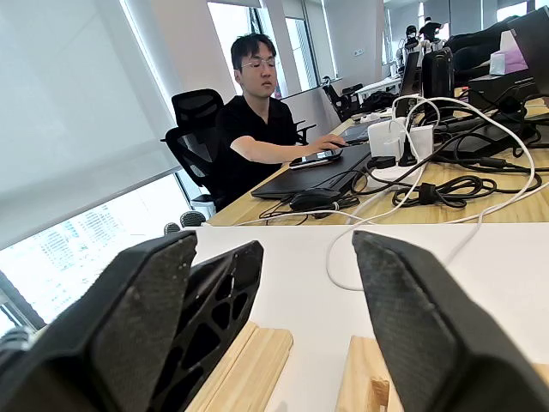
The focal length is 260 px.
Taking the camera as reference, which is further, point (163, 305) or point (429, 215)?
point (429, 215)

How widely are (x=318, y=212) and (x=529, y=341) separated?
32.8cm

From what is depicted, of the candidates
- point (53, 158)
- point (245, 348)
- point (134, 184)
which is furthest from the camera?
point (134, 184)

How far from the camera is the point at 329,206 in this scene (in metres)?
0.492

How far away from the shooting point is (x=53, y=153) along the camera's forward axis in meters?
1.247

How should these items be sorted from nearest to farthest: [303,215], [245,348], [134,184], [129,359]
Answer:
[129,359]
[245,348]
[303,215]
[134,184]

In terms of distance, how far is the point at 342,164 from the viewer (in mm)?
680

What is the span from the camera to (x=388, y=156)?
0.561 meters

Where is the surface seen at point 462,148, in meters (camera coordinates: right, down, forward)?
(0.382, -0.148, 0.529)

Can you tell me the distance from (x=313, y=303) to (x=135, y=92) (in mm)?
1738

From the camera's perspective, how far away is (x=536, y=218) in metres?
0.316

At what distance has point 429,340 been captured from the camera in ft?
0.186

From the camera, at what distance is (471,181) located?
40.8cm

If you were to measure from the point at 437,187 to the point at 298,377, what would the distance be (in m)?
0.367

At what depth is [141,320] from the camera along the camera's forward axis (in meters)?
0.064

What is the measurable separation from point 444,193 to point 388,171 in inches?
5.15

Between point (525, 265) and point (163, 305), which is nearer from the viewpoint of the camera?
point (163, 305)

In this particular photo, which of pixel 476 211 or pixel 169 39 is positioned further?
pixel 169 39

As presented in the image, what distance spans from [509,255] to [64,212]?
5.375 ft

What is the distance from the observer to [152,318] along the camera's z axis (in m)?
0.068

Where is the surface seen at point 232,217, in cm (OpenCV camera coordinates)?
(-10.2, -0.9, 63.2)

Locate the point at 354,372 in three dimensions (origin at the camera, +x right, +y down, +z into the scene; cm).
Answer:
(5.8, 10.8, 18.7)

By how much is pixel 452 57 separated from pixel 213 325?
110.6 centimetres
